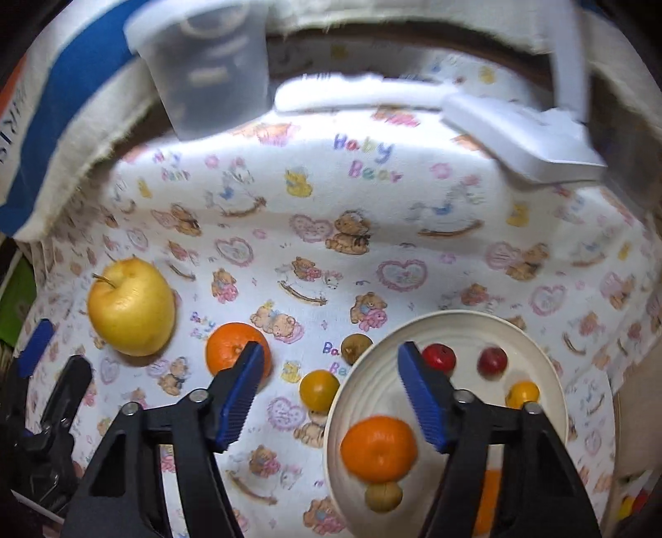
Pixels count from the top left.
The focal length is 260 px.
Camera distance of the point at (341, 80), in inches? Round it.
Its depth is about 5 inches.
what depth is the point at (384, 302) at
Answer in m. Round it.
0.20 metres from the camera.
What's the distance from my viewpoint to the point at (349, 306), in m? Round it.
0.21 metres.
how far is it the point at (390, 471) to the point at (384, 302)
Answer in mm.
They're about 126 millimetres apart.
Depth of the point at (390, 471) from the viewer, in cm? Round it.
11 centimetres or so.
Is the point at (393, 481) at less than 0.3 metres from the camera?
Yes.
